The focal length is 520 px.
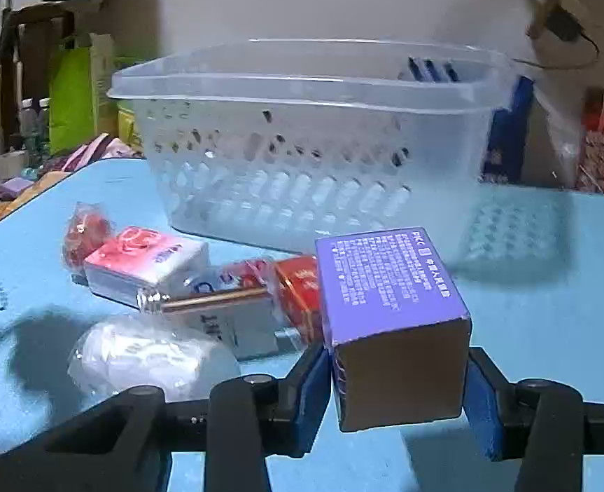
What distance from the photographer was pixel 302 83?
0.925 ft

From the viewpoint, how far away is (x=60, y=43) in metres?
1.29

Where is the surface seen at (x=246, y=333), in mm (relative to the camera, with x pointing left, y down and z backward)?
(29, 45, -264)

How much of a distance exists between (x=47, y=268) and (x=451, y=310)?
355 millimetres

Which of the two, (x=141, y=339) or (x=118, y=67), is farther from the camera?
(x=118, y=67)

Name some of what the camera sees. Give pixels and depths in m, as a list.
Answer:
- tissue pack (143, 256): 0.326 m
- white packet (149, 362): 0.217 m
- purple box (392, 319): 0.118 m
- small bottle (206, 294): 0.263 m
- basket (311, 148): 0.308 m

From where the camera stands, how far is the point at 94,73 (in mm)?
1141

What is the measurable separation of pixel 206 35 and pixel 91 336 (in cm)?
110.3

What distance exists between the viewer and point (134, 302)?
1.035 feet

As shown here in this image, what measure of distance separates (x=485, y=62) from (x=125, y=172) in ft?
1.25

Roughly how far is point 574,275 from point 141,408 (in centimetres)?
31.5

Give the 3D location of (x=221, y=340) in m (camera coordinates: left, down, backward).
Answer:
(0.042, 0.048, -0.262)

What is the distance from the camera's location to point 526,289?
1.025 ft

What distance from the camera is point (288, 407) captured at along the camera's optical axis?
0.10 meters

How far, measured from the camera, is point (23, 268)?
38.3cm

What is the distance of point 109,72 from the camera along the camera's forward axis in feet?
3.97

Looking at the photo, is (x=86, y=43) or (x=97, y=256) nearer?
(x=97, y=256)
